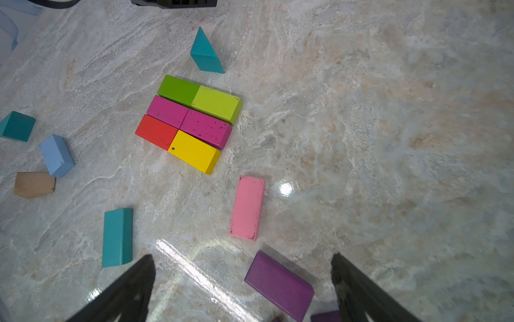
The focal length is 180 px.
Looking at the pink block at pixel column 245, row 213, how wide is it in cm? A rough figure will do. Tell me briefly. It's about 3 cm across.
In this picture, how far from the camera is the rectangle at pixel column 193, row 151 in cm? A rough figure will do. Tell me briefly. Maybe 22 cm.
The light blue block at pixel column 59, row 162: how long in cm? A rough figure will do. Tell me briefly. Somewhere around 6 cm.
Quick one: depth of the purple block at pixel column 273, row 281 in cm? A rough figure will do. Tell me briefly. Roughly 17 cm.
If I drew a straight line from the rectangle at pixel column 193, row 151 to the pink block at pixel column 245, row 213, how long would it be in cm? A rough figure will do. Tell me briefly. 9 cm
